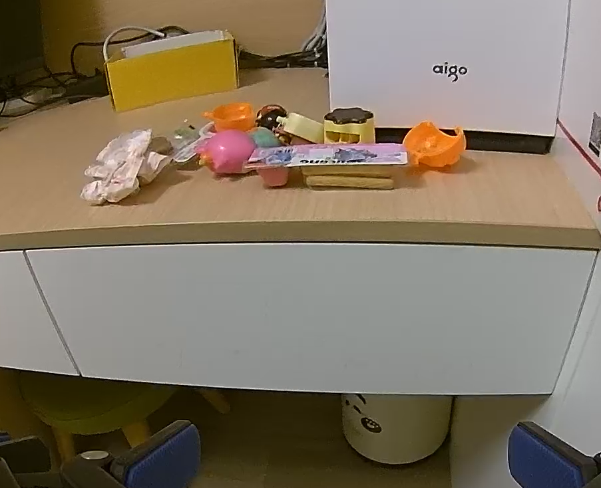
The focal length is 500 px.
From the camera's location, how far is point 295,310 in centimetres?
37.9

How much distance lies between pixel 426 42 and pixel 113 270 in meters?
0.320

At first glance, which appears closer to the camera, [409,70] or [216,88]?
[409,70]

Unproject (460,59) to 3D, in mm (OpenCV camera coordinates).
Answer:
(132, -163, 391)

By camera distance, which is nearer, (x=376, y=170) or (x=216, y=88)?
(x=376, y=170)

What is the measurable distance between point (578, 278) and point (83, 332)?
0.428 meters

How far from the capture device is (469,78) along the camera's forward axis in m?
0.398

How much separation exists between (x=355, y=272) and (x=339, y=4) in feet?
0.736

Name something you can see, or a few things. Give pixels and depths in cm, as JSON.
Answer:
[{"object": "desktop", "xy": [12, 199], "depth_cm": 45.7}]

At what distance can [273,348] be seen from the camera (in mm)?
403

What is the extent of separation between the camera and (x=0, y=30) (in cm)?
78.1

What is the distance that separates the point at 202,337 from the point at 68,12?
30.52 inches

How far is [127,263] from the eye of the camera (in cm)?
38.3

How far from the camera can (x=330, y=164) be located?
1.188 feet

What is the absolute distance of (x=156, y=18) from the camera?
2.657 feet

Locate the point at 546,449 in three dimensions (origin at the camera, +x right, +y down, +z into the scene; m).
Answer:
(0.055, 0.045, 0.094)

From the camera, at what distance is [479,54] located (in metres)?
0.385
